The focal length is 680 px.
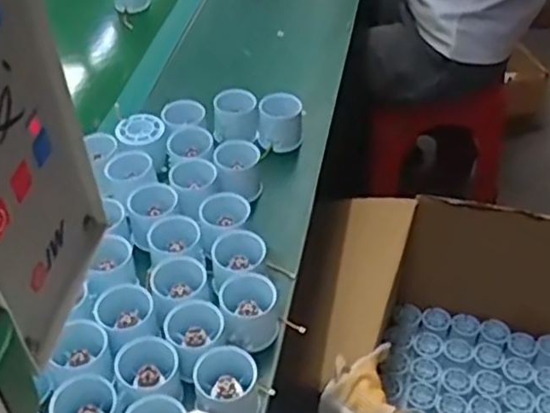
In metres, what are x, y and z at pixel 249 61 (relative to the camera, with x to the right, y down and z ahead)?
(-0.040, -0.226, 1.057)

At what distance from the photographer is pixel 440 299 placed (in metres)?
1.409

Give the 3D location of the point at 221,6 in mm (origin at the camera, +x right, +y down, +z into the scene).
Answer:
(-90, -335, 1140)

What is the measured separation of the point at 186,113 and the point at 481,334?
2.802 ft

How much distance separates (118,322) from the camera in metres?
0.611

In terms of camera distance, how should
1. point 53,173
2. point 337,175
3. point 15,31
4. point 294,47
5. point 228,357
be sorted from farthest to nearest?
point 337,175, point 294,47, point 228,357, point 53,173, point 15,31

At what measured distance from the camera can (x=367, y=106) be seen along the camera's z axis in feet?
5.168

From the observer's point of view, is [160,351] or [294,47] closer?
[160,351]

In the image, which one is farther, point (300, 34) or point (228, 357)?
point (300, 34)

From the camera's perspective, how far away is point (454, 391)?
129.3cm

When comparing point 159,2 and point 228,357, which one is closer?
point 228,357

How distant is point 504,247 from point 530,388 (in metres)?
0.280

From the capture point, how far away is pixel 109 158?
0.775 metres

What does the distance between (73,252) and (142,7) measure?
965 mm

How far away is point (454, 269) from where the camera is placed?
1342mm

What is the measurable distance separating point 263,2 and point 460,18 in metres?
0.479

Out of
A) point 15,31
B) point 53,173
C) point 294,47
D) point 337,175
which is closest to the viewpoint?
point 15,31

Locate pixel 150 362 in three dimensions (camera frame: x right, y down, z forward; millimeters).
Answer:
(-107, 133, 583)

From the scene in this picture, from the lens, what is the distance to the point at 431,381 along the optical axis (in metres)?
1.314

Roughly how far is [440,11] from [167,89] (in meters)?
0.643

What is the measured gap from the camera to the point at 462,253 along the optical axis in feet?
4.285

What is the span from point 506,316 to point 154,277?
94.5cm

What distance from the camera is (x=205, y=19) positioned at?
1.121 meters
